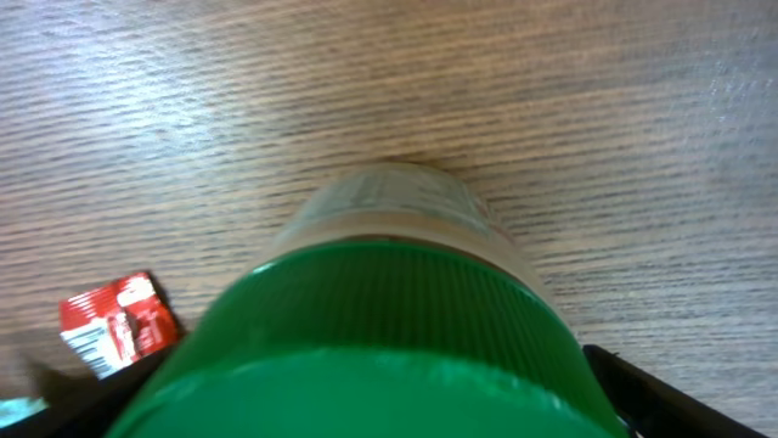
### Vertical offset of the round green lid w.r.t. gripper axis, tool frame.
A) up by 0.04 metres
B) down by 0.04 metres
A)

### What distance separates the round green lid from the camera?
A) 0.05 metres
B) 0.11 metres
A)

